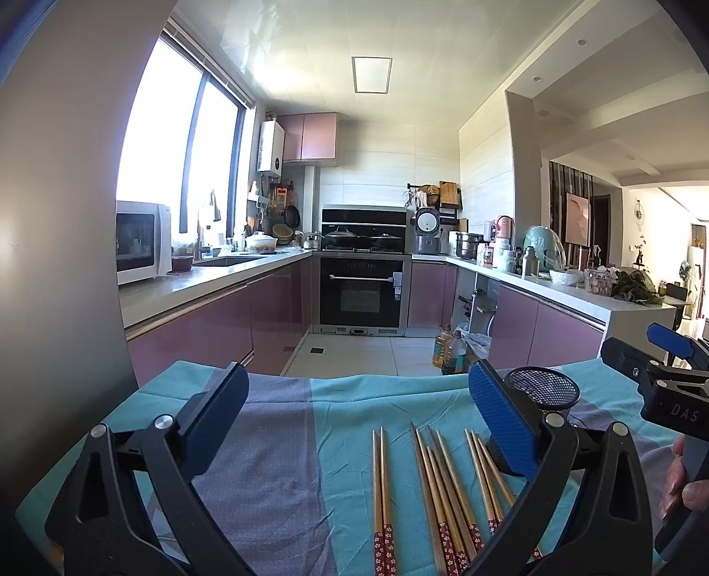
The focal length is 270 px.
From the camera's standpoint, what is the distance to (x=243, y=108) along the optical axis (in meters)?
1.94

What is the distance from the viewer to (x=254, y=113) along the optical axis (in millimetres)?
1993

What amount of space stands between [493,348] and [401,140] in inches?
92.94

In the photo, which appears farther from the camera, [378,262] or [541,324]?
[378,262]

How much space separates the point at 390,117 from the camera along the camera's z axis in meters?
2.50

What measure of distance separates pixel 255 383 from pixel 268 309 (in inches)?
41.78

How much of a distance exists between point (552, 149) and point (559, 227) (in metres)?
1.00

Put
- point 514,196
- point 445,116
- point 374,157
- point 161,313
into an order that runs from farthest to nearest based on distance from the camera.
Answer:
point 374,157 → point 445,116 → point 514,196 → point 161,313

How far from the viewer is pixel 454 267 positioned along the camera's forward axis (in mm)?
2222

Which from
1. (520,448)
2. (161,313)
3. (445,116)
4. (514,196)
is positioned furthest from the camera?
(445,116)

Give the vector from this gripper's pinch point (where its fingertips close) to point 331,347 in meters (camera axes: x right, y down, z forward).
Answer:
(-0.212, 0.495, 2.112)

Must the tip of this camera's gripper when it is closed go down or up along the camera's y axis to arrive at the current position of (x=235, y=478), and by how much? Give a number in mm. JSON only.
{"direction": "down", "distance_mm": 155}

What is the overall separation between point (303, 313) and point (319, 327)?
310 millimetres

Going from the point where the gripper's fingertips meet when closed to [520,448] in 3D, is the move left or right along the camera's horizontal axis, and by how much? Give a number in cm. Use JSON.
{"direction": "right", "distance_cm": 5.1}

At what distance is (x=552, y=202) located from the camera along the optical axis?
8.771 ft

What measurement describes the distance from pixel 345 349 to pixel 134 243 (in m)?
1.83

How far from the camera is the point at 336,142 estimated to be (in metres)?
2.49

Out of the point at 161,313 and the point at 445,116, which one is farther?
the point at 445,116

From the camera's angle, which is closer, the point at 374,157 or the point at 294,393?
the point at 294,393

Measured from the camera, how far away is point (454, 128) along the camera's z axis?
256.9 cm

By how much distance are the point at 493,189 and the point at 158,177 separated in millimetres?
2378

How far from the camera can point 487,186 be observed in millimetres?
2057

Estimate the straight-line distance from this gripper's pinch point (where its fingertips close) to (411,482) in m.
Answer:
0.19

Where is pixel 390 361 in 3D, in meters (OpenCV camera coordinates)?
(0.255, 0.591, 2.032)

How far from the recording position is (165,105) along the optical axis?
1011mm

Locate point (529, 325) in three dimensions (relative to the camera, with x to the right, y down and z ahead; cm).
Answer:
(76.1, 18.1, 102.2)

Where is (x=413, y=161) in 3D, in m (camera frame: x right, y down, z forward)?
(0.613, -1.340, 2.723)
